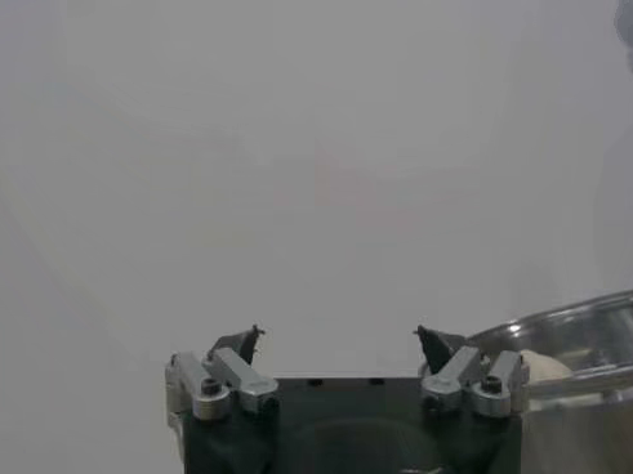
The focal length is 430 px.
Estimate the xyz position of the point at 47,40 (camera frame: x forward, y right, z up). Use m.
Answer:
(0.612, -0.389, 0.283)

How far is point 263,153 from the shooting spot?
0.66 meters

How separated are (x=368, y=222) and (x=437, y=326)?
20.1cm

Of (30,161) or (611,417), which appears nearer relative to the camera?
(611,417)

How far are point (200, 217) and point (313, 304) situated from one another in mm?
211

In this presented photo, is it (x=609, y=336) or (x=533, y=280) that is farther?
(x=533, y=280)

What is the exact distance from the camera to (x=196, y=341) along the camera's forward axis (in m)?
0.59

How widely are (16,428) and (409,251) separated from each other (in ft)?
1.95

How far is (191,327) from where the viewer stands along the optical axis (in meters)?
0.59

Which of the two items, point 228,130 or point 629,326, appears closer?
point 629,326

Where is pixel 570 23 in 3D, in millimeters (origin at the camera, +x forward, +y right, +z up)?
(857, 511, 429)

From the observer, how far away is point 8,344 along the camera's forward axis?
53.9 cm

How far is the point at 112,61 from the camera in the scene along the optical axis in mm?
627

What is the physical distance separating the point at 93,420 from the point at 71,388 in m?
0.05

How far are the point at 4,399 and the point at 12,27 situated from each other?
0.51 m

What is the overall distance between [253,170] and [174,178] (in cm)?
11.5

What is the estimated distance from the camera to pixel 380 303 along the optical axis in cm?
66.5

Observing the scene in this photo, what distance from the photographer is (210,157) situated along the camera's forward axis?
25.01 inches

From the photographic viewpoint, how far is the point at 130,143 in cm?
61.1

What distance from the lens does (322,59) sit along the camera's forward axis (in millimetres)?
710

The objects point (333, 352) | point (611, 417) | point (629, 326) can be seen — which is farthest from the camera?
point (333, 352)

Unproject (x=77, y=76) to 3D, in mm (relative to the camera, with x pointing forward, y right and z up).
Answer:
(612, -344, 231)

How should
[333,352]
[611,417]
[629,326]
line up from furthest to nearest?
[333,352] > [629,326] > [611,417]
